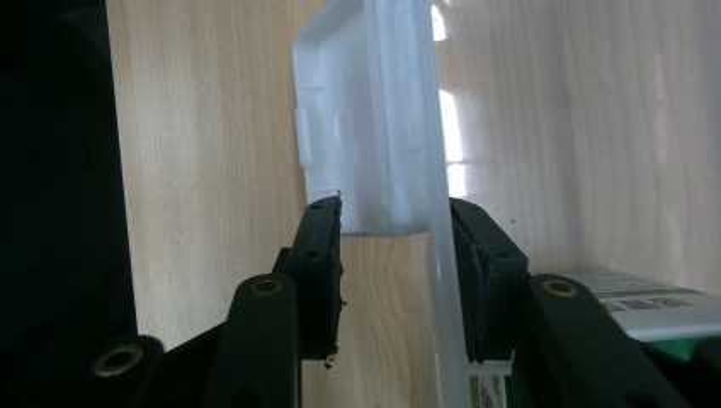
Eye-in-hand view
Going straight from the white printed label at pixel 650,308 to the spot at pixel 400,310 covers 94 millimeters.
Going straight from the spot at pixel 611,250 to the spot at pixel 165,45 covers 232 millimeters.
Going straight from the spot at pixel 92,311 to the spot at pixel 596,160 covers 286 millimeters.
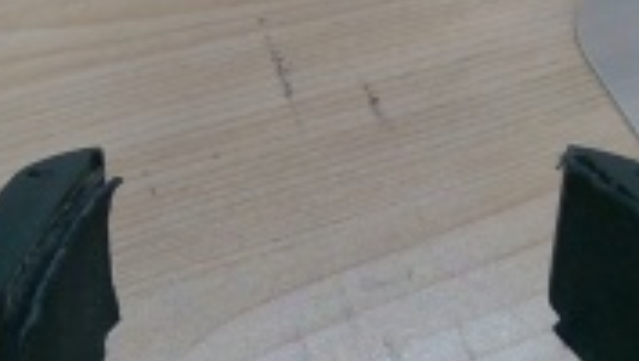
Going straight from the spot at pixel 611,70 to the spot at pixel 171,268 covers 125 millimeters.
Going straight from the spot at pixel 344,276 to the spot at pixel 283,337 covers 21 millimeters.
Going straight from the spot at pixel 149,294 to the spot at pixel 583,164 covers 118 millimeters.
